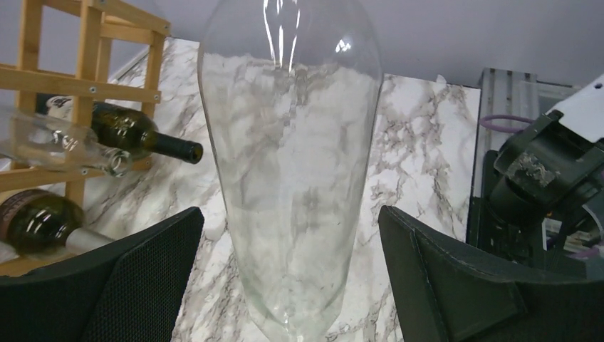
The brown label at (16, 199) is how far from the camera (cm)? ~33.2 centimeters
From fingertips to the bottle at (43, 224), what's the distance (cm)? ~33.4 centimeters
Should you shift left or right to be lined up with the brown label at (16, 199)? Left
